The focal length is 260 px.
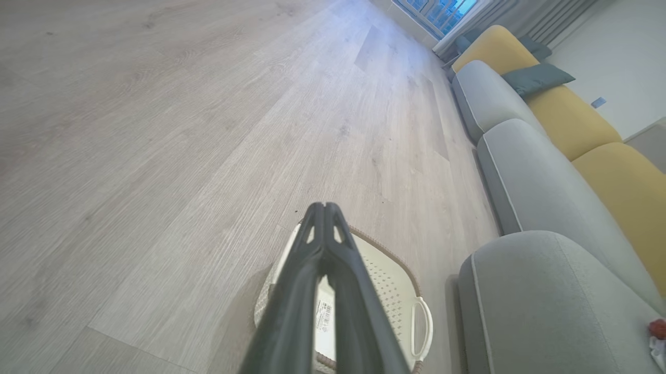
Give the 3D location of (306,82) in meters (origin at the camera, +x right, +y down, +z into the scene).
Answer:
(-0.103, -0.415, 1.084)

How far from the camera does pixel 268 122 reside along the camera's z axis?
2.657 ft

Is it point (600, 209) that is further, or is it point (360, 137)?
point (600, 209)

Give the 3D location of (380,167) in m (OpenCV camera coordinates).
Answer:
(0.201, -0.051, 1.024)

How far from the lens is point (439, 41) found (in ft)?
11.10

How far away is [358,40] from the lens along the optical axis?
6.170 ft

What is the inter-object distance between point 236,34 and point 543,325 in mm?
1320

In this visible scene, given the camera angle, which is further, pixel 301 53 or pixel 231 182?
pixel 301 53

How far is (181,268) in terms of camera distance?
45.9 centimetres

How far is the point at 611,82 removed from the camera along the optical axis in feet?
6.97

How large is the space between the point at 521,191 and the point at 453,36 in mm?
2892

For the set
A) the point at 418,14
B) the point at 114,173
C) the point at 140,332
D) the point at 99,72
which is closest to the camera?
the point at 140,332

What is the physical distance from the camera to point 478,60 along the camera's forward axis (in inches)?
98.79

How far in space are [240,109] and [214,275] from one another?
50.1 cm

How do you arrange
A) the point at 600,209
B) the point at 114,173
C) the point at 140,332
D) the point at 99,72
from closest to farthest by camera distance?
the point at 140,332 → the point at 114,173 → the point at 99,72 → the point at 600,209

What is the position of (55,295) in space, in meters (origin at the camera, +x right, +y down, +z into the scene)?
(-0.403, 0.171, 0.350)

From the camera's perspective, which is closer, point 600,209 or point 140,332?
point 140,332

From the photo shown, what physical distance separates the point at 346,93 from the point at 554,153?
124.2 centimetres

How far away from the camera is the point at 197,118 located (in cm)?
67.1

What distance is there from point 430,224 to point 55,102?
3.678 ft

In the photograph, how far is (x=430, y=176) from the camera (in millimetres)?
1223

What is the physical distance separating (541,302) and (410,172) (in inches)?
26.39

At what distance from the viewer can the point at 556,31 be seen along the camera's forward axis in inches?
116.29
